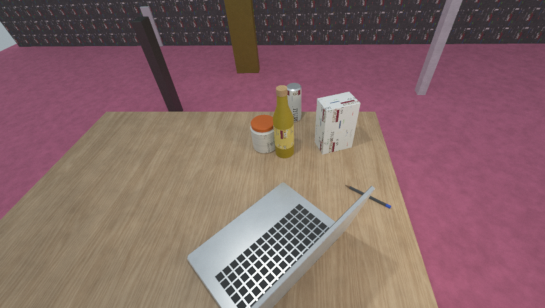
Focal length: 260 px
From this vantage point, how far off is the box at (336, 122)? Measure in centimeters. 72.9
I want to know how far the bottle at (283, 124) is from the camera. Measure in centimeters. 71.3
How far apart, point to point, are the pencil at (371, 197) and the bottle at (283, 124)? Measure in centimeters. 30.4
